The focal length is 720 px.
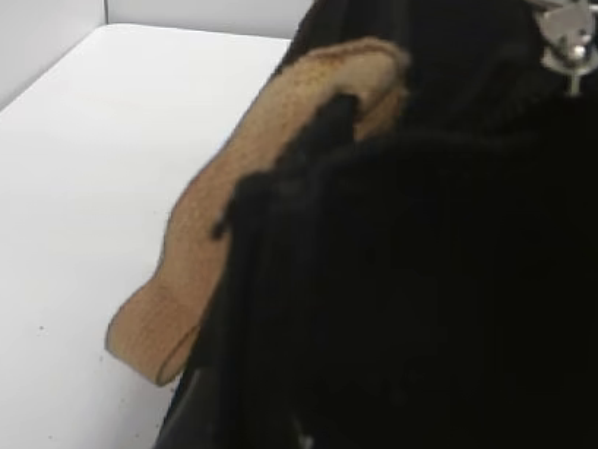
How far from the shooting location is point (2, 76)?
0.508 metres

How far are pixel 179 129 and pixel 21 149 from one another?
10.9 centimetres

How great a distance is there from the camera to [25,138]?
18.98 inches

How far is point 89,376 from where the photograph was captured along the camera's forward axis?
301 millimetres

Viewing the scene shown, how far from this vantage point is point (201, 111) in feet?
1.749

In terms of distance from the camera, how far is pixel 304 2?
654 millimetres

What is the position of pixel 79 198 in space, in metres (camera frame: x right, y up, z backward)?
(-0.131, 0.016, -0.422)

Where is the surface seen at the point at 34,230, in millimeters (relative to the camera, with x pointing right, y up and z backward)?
(-148, -3, -392)

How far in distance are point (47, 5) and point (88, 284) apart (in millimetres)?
301

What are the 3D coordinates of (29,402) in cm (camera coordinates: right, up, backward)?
(-11.0, -7.3, -28.7)

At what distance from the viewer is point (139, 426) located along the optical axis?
0.280 m

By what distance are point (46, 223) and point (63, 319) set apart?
0.087m

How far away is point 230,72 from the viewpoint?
1.976 feet

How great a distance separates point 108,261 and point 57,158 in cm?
12.4

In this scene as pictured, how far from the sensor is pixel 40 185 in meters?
0.432

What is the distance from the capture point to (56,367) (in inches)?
11.99
